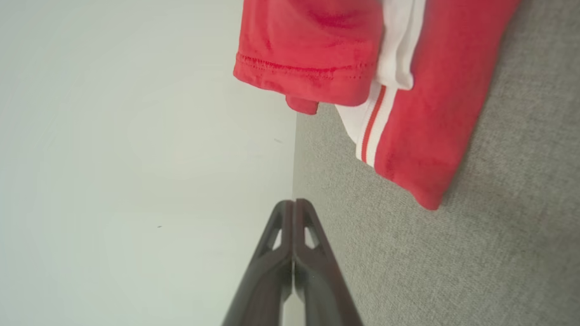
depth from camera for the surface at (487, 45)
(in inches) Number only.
5.3

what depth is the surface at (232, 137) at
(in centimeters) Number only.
60.1

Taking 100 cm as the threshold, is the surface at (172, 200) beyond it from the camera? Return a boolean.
False

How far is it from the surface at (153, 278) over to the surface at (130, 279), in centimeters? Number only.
4.5

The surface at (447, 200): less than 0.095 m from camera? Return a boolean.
False

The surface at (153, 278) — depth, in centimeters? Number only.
63.5

